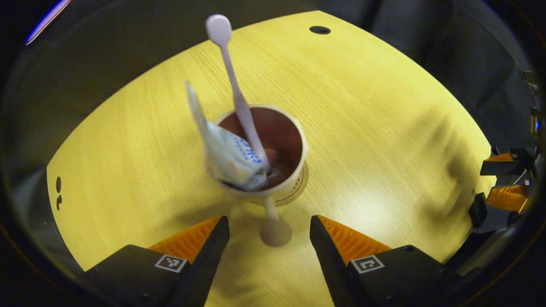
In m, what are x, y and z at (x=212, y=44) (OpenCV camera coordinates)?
(-0.139, -0.283, 0.331)

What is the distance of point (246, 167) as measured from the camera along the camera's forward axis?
4.08 inches

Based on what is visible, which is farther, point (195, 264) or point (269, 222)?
point (269, 222)

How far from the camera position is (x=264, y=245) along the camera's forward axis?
19.9 centimetres

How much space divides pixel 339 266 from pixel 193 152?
0.771ft

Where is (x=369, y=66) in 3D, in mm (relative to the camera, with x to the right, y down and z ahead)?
(198, -197, 292)

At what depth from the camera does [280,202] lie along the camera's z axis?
21.6 centimetres

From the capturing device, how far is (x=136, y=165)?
238 mm

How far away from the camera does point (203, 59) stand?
1.028 ft

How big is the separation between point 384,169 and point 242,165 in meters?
0.215

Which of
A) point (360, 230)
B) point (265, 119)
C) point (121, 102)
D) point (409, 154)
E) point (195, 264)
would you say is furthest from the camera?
point (121, 102)

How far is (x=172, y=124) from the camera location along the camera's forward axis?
0.261m

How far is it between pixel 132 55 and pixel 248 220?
1.331 ft

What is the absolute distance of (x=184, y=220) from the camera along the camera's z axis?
0.210 m

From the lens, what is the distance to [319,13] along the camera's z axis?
0.379 metres

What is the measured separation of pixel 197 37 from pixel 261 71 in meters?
0.195

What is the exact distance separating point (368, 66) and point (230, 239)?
16.30 inches

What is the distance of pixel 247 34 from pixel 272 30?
0.202 feet

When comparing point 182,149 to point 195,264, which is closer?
point 195,264

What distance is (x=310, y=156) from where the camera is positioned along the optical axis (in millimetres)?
235

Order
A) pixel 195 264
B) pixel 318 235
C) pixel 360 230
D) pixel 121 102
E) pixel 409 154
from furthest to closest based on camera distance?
pixel 121 102 > pixel 409 154 > pixel 360 230 > pixel 318 235 > pixel 195 264

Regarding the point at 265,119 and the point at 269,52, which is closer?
the point at 265,119

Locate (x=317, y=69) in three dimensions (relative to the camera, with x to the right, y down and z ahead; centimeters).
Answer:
(8.1, -17.2, 28.9)
